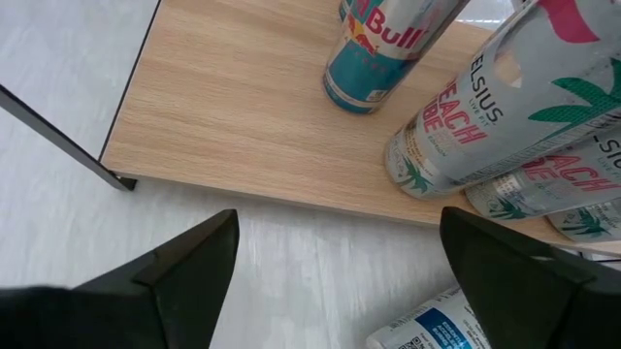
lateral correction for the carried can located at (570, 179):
right
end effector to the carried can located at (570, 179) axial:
0.052 meters
